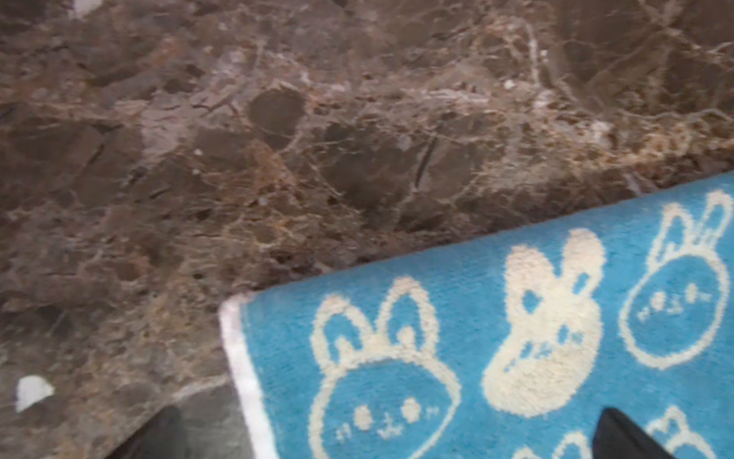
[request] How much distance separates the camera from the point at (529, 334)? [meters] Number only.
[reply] 0.147
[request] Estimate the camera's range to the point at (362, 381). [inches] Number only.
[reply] 5.4
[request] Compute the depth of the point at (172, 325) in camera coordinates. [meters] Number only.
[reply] 0.132
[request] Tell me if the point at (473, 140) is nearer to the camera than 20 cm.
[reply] Yes
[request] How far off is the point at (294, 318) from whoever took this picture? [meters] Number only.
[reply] 0.128
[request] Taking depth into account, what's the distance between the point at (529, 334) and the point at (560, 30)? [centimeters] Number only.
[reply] 10.0
